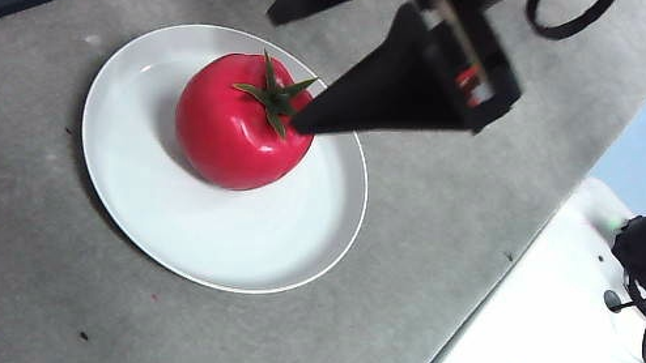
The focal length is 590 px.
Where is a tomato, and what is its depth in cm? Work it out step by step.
Location: (237, 120)
Edges: (241, 190), (246, 54)
Size in pixels = √((246 − 241)² + (190 − 54)²) = 136 px
Actual size ≈ 7.7 cm
Depth = focal length × actual size ÷ size in pixels = 590 × 7.7 ÷ 136 = 33.4 cm
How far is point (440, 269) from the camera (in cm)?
43.3
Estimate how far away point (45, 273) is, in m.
0.316
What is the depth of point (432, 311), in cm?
41.7
